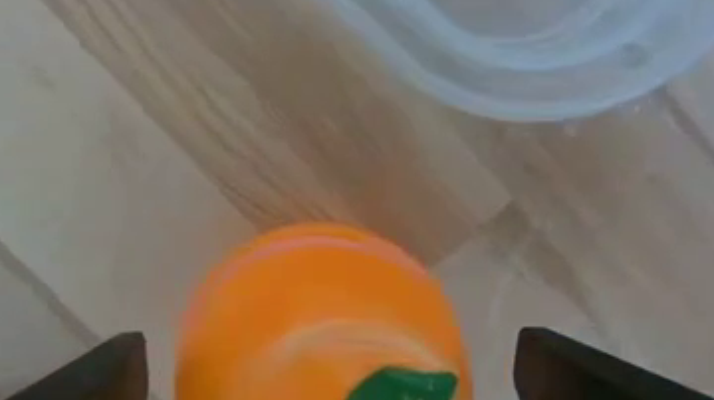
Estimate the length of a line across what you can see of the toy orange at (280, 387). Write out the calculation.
Physical size ≈ 4.7 cm
Edge pixels: (177, 387), (471, 387)
Size in the image = 471 − 177 = 294 px
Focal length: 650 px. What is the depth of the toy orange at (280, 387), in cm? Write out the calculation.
Depth = focal length × physical size / size in the image = 650 × 4.7 / 294 = 10.4 cm
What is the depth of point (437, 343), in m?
0.099
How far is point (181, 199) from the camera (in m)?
0.136
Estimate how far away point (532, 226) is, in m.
0.133
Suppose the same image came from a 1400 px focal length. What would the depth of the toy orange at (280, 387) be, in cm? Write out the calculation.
Depth = focal length × physical size / size in the image = 1400 × 4.7 / 294 = 22.4 cm
